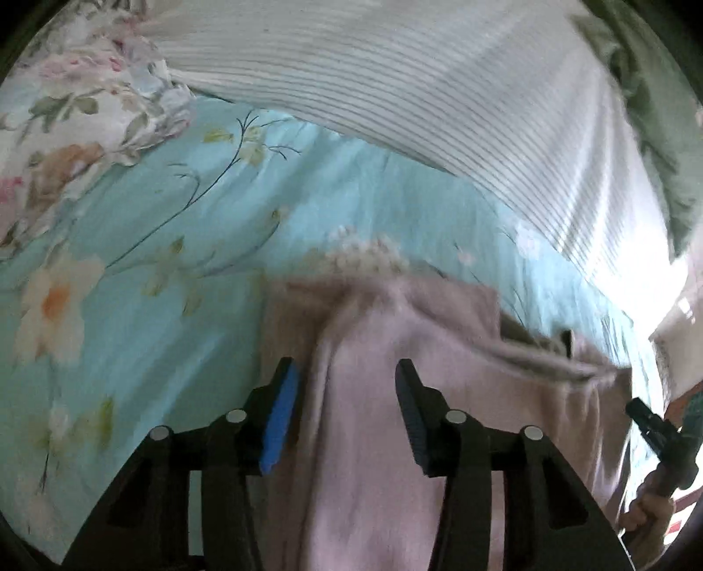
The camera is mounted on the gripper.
**Find the depth of the spot at (534, 220). Reply in plain English.**
Around 11.4 in.

**Quick one: depth of the spot at (290, 207)? Reply in plain English.**
Depth: 7.3 in.

**Say the depth of the spot at (250, 88). Reply in plain English.**
Looks like 8.4 in.

**Quick one: depth of the spot at (440, 256)? Reply in plain English.**
8.3 in, roughly.

**How far is the spot at (360, 359) from where the picture was taken? Reply in plain English.**
5.4 in from the camera.

**The spot at (203, 265) closer than 3.4 in to the lens? True or false?**
false

**The spot at (494, 252) — depth? Reply in plain English.**
It's 9.5 in away.

